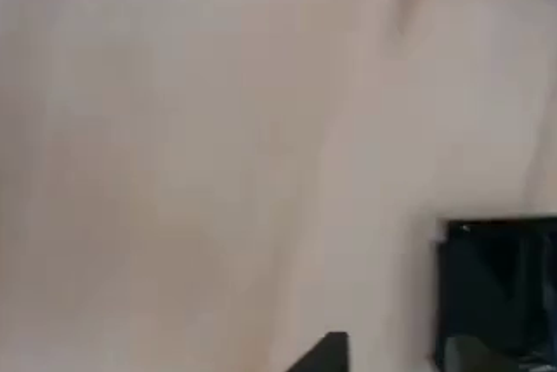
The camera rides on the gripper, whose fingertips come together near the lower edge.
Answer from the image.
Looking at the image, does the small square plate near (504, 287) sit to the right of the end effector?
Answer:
yes
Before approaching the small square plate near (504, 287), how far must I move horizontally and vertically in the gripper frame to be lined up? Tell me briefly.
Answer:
It's 4.4cm right and 2.2cm down in the gripper's frame.
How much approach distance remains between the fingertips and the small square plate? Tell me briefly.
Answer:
It's 9.5cm.
